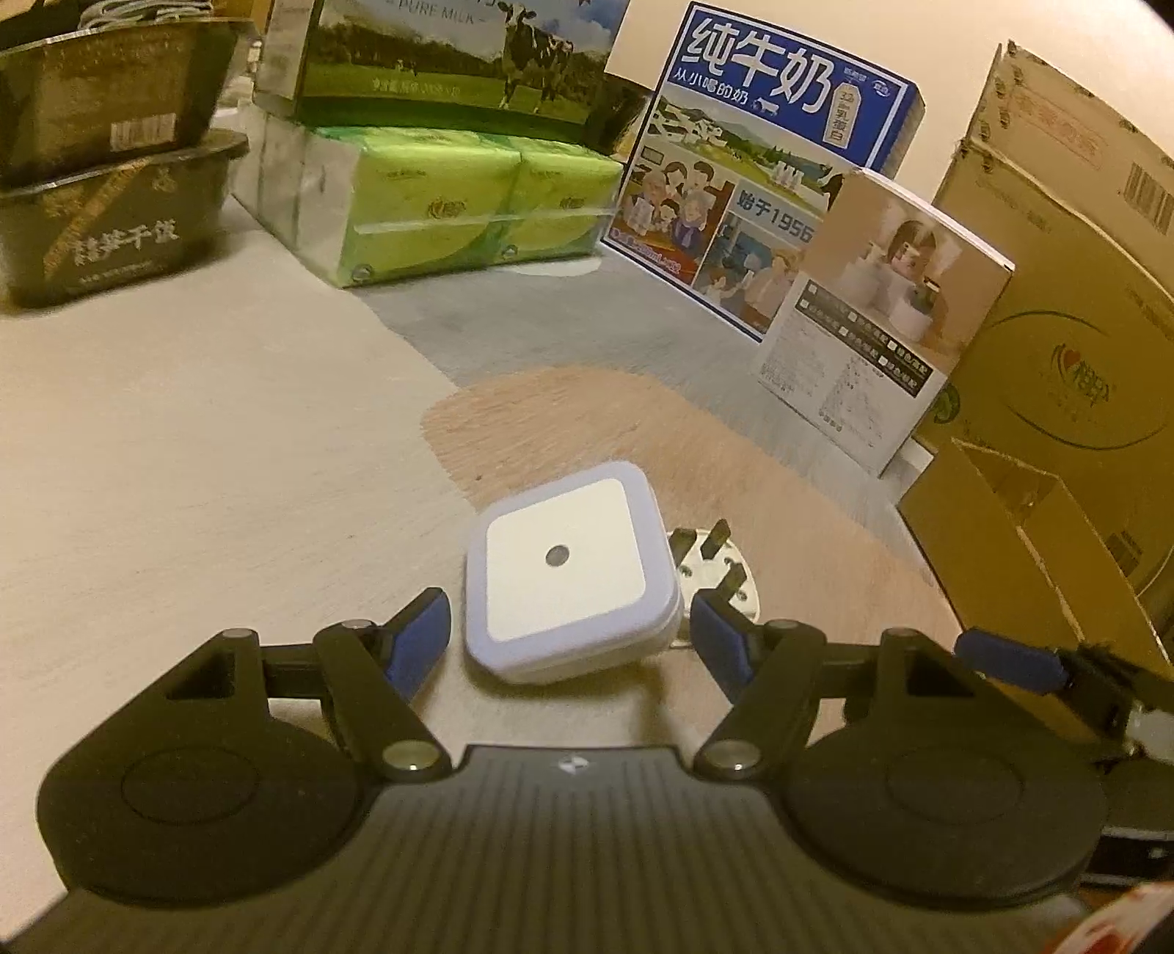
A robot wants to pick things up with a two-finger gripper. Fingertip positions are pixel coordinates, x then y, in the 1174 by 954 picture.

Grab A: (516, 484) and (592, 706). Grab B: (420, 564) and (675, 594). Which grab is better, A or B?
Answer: A

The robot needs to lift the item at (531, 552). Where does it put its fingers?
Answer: [[519, 484], [604, 704]]

